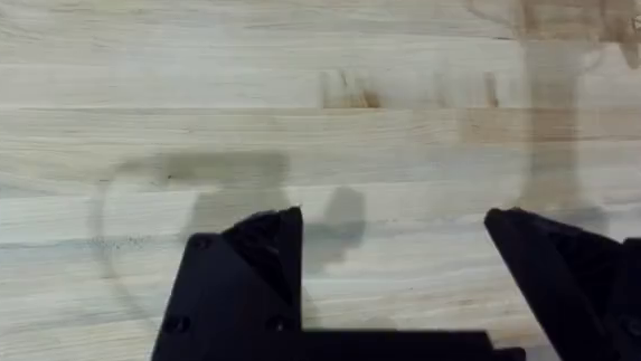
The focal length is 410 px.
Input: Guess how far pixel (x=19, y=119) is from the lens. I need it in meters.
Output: 0.407 meters
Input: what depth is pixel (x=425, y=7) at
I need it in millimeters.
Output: 521 millimeters
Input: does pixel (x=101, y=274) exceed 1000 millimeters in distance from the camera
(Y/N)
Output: N
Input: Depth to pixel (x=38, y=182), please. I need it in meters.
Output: 0.411 meters
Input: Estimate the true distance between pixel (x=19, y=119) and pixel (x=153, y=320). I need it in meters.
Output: 0.253 meters
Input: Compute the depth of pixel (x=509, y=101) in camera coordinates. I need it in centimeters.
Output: 55.0 centimeters
